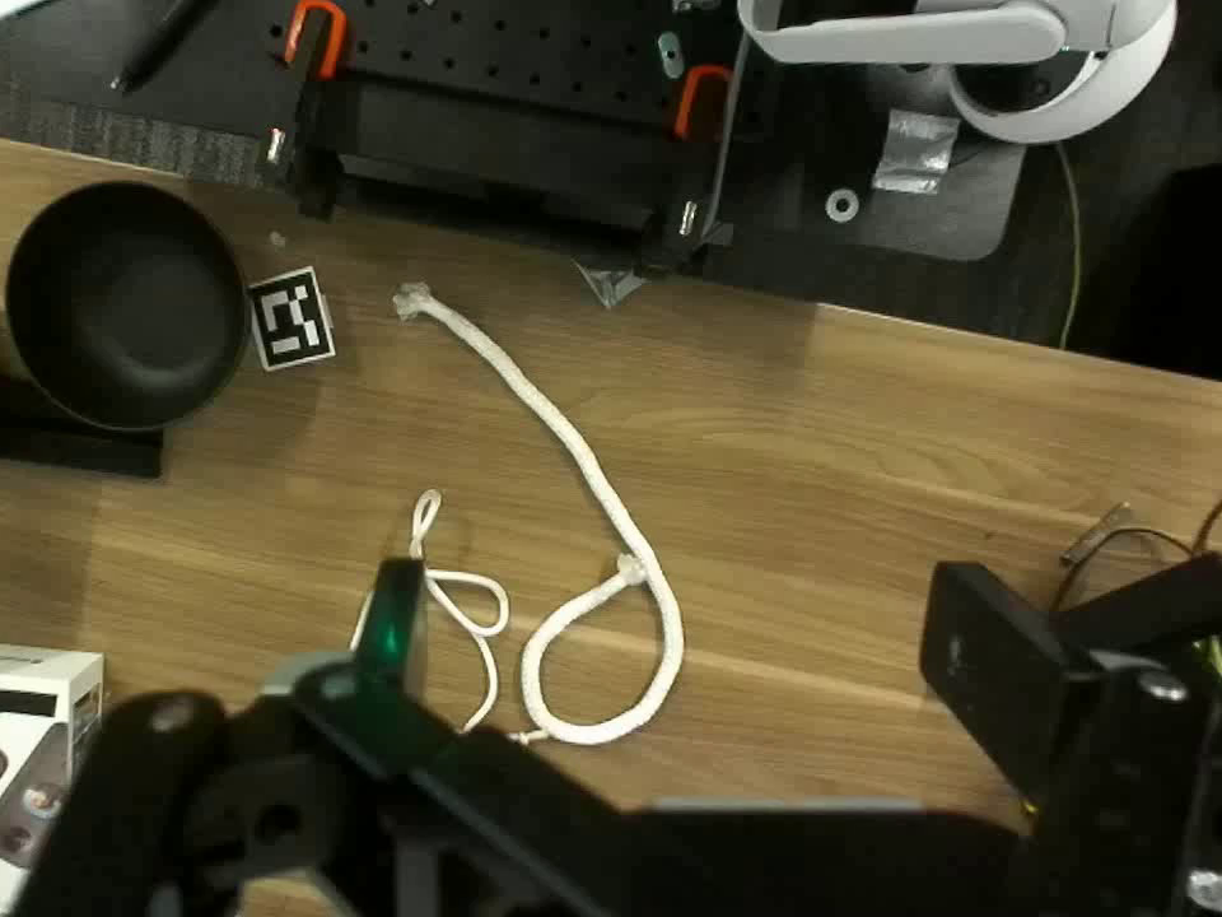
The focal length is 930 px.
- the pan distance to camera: 71.0 centimeters
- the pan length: 22.7 centimeters
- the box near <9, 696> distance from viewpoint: 71.3 centimeters
